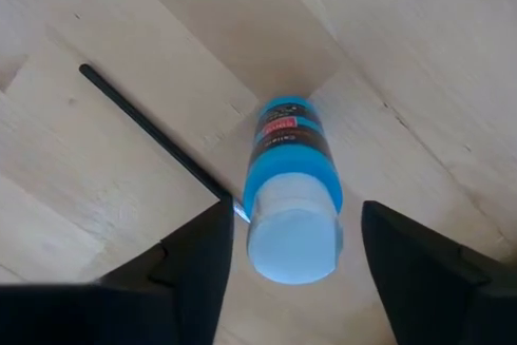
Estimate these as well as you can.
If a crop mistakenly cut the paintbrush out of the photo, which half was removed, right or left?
Left
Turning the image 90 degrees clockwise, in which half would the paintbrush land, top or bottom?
Top
